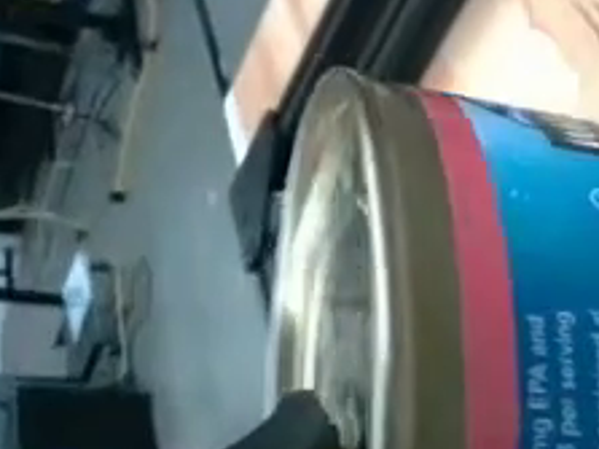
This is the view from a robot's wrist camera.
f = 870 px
> Give me the depth of the blue-and-red-labelled tin near x=578, y=442. [meters] Use a full sentence.
The blue-and-red-labelled tin near x=578, y=442 lies at roughly 0.08 m from the camera.
> From the camera, how far is the surface at x=256, y=342 (meters)? Use a full sentence.
The photo places the surface at x=256, y=342 at a depth of 2.53 m.
> Need to know if the surface at x=119, y=141 is further from the camera than the surface at x=576, y=135.
Yes
> Tell me which of the surface at x=202, y=243 and the surface at x=103, y=232 is more distant from the lens. Use a full sentence.
Depth comparison of the surface at x=202, y=243 and the surface at x=103, y=232: the farther is the surface at x=103, y=232.
> i need the depth for the surface at x=226, y=82
[meters] Use a full sentence.
In this image, the depth of the surface at x=226, y=82 is roughly 2.94 m.
> what depth is the surface at x=329, y=181 at
[meters] Use a full sentence.
The surface at x=329, y=181 appears at a camera distance of 0.11 m.
